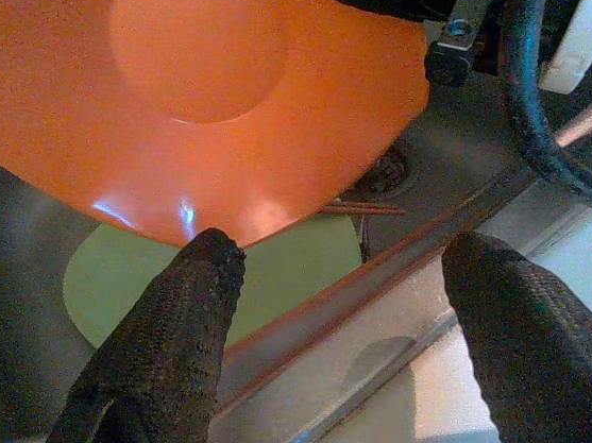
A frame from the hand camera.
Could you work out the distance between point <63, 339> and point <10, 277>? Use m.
0.067 m.
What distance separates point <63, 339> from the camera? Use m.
0.308 m.
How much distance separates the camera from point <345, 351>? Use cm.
12.0 cm.
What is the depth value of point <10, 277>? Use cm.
32.4 cm.
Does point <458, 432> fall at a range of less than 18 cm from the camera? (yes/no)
Yes.
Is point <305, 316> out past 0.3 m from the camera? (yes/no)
No.
